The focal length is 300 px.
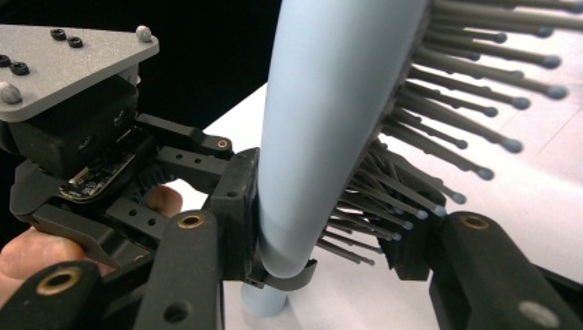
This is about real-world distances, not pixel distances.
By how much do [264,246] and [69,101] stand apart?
9.5cm

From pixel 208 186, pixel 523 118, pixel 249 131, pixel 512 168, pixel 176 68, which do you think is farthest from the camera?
pixel 176 68

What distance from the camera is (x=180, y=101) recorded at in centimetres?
106.0

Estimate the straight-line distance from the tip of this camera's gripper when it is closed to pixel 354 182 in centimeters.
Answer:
3.3

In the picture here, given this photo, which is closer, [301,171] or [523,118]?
[301,171]

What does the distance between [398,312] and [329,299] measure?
4.3 centimetres

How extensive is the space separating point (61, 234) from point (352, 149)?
0.400 ft

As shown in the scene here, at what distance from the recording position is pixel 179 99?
105.6 cm

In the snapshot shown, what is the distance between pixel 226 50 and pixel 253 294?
1045 millimetres

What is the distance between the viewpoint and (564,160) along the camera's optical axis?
0.597ft

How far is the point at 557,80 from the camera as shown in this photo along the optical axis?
0.226 meters

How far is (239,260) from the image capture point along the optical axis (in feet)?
0.258

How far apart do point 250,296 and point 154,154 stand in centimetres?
10.1

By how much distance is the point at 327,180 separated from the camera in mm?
65

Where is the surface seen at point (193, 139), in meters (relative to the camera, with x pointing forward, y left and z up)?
(0.151, 0.049, 0.013)

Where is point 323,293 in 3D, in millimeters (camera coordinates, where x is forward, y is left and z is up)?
(193, -21, -84)

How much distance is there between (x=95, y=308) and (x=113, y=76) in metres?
0.098

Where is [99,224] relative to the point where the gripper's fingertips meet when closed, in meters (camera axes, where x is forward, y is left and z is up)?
(0.001, 0.082, -0.017)

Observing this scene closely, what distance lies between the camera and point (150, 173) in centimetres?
14.6

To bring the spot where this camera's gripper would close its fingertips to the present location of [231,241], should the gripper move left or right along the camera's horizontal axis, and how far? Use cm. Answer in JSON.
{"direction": "left", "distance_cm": 2.4}

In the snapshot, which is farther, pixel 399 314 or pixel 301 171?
pixel 399 314

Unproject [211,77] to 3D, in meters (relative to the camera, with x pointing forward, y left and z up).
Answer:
(1.081, 0.289, 0.315)

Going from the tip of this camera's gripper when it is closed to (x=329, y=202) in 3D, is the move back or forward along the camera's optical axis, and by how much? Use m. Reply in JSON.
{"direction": "back", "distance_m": 0.042}

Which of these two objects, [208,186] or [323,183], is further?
[208,186]

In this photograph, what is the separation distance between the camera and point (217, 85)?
1.105 meters

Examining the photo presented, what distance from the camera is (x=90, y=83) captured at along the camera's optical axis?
0.348ft

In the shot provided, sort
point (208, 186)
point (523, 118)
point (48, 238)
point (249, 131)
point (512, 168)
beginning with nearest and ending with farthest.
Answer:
point (48, 238) < point (208, 186) < point (512, 168) < point (523, 118) < point (249, 131)
